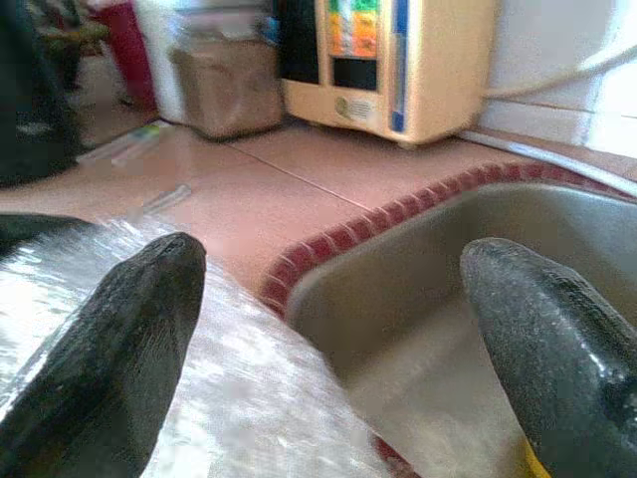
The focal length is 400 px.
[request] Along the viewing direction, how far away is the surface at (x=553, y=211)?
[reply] It's 14.3 inches away.
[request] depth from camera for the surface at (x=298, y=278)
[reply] Depth: 10.2 inches.
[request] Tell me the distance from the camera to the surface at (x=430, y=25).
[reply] Its depth is about 13.7 inches.
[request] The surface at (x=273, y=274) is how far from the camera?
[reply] 9.8 inches from the camera.
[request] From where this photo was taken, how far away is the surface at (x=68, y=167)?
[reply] Depth: 17.2 inches.
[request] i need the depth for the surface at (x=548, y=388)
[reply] 2.7 inches.
